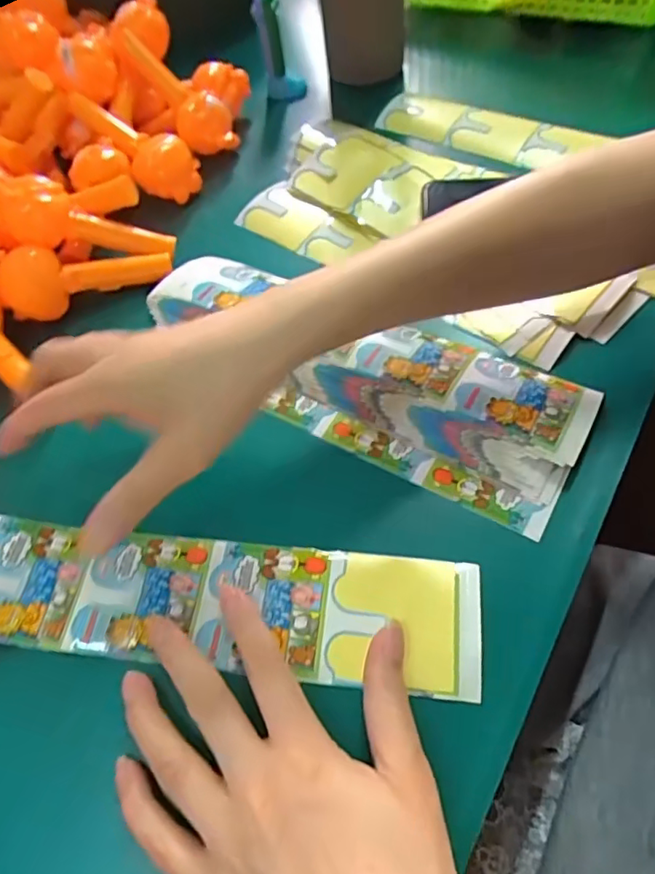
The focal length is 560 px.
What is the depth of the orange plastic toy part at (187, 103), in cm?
46.8
